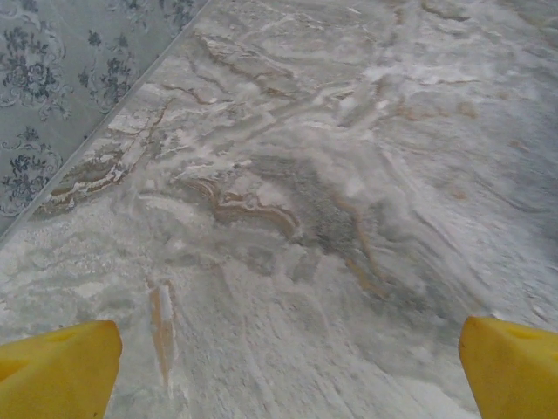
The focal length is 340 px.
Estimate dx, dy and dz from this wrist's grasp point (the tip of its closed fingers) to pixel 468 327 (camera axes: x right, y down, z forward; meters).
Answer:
(0.047, -0.004, -0.004)

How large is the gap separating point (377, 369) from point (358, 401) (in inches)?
0.70

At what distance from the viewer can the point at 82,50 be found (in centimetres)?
26.7

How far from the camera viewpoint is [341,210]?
21.2 cm

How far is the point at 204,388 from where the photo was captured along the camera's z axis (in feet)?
0.552

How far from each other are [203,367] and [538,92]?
0.298 metres

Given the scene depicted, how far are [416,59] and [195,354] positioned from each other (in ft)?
0.871

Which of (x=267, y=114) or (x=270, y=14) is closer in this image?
(x=267, y=114)

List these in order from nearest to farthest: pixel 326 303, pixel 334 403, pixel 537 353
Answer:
pixel 537 353 < pixel 334 403 < pixel 326 303

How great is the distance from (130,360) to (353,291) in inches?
4.84

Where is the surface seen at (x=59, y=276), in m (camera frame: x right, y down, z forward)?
(-0.129, 0.038, 0.196)

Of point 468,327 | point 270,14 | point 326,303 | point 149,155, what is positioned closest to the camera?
point 468,327

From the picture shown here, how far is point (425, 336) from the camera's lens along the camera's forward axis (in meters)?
0.177

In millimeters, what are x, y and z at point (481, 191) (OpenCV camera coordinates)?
(127, -12, 216)

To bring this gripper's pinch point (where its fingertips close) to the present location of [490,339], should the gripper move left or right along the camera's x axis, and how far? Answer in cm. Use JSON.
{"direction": "right", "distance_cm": 4.8}

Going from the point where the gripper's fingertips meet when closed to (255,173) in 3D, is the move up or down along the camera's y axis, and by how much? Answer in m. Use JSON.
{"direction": "up", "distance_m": 0.059}

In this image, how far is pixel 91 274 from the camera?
0.196 m

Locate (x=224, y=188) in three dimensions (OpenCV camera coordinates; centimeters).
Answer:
(-3.8, -1.4, 22.1)

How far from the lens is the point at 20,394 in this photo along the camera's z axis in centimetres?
6.1

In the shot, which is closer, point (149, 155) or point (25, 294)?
point (25, 294)

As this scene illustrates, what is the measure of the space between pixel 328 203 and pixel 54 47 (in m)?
0.226

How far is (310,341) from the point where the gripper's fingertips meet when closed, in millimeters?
92

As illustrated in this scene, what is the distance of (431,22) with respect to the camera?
294 millimetres

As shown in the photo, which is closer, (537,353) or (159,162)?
(537,353)

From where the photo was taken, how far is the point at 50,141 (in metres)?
0.267

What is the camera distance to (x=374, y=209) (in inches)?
8.34

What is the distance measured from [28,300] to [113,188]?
0.079 m
